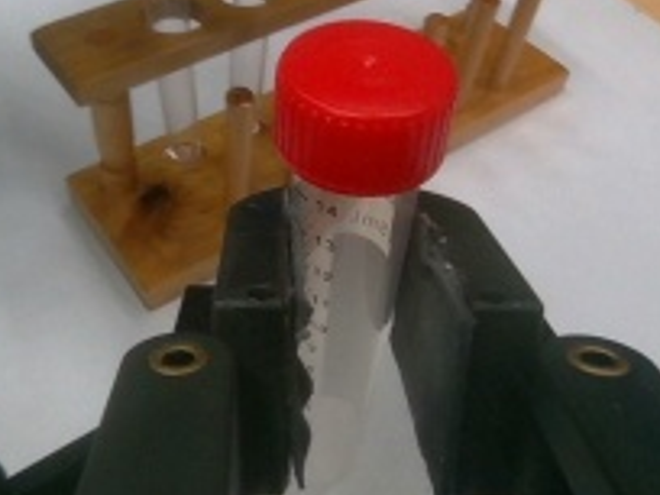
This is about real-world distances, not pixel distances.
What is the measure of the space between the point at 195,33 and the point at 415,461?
0.513 feet

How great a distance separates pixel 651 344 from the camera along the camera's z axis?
0.894 feet

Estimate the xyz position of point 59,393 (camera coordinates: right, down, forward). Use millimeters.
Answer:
(-91, 49, 232)

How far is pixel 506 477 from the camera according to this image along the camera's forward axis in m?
0.083

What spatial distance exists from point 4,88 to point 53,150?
5.3 cm

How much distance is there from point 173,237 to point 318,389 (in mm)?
172

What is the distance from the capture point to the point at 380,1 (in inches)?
15.95

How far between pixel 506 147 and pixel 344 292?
269 mm

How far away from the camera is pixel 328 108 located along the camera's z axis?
6.0 centimetres

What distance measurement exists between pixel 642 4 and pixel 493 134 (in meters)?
0.213

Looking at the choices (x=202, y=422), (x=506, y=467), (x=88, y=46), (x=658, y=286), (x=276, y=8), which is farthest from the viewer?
(x=658, y=286)

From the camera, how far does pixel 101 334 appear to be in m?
0.249

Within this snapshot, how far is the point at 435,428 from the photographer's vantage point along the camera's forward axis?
0.085m

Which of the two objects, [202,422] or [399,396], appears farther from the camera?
[399,396]

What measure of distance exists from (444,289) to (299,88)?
30mm

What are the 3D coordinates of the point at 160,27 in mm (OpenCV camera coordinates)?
(-56, -72, 224)

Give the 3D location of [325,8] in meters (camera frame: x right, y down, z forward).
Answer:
(-0.002, -0.087, 0.253)

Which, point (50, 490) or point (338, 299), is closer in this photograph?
point (50, 490)

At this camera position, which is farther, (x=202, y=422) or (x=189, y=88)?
(x=189, y=88)

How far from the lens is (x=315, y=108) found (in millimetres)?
61

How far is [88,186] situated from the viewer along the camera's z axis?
0.893 ft

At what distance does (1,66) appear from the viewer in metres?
0.337

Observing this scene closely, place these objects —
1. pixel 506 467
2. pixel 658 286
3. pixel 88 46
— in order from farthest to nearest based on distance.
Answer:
pixel 658 286 → pixel 88 46 → pixel 506 467
